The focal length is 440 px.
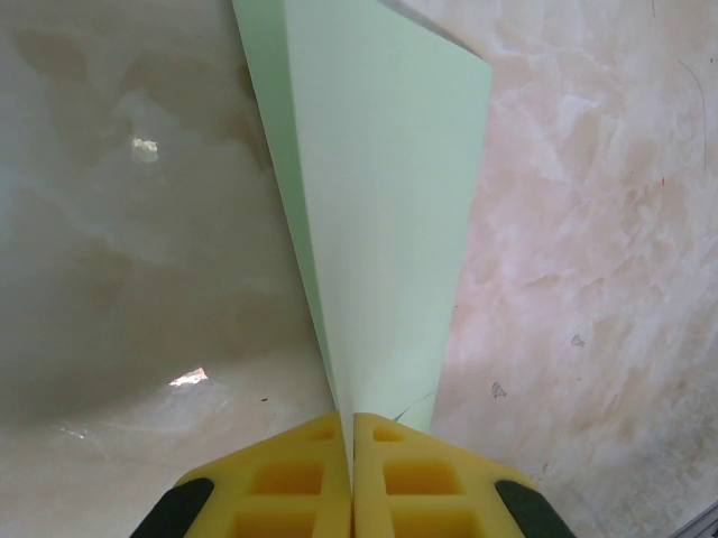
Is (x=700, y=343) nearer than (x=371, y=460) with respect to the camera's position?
No

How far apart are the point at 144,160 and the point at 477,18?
0.302 feet

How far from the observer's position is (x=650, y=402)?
279 mm

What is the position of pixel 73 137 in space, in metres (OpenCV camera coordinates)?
(-0.049, -0.024, 0.077)

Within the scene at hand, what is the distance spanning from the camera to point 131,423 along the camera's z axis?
3.89 inches

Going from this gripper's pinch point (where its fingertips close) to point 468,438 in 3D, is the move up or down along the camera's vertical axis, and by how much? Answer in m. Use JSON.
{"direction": "down", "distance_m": 0.032}

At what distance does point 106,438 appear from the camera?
9.7 cm

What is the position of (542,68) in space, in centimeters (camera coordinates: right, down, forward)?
(5.9, -6.3, 13.5)

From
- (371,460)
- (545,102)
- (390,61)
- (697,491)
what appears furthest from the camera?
(697,491)

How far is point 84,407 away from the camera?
9.2cm

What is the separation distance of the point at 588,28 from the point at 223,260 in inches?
5.38

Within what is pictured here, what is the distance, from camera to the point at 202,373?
4.11 inches

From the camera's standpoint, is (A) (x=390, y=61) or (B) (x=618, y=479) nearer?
(A) (x=390, y=61)

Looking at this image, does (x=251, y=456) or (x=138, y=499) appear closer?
(x=251, y=456)

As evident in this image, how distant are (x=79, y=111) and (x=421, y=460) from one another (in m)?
0.083

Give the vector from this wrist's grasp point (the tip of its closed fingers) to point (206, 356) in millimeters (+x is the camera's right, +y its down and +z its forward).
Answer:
(-35, -14, 10)

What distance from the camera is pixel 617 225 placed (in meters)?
0.189

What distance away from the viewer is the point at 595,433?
244 mm

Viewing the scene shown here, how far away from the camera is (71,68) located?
7.4cm

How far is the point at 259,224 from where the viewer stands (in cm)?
10.1

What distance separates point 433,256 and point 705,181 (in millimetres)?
186

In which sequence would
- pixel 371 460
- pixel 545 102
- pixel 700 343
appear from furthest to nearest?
pixel 700 343 → pixel 545 102 → pixel 371 460

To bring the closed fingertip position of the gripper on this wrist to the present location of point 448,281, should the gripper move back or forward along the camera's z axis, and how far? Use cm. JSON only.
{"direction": "forward", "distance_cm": 4.6}

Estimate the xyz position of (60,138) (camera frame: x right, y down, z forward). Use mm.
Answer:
(-51, -23, 76)

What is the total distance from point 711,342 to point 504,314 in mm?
250

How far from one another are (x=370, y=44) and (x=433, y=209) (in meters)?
0.047

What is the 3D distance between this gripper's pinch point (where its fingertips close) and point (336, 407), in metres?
0.037
